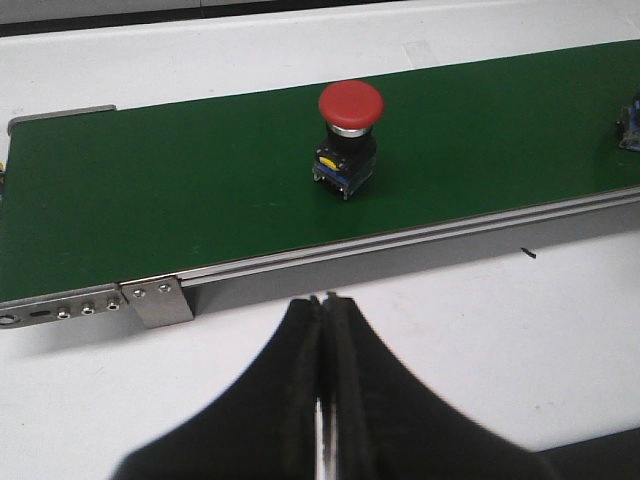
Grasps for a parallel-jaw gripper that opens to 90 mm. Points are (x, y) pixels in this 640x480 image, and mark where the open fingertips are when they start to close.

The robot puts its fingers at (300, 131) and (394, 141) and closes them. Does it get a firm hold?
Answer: Yes

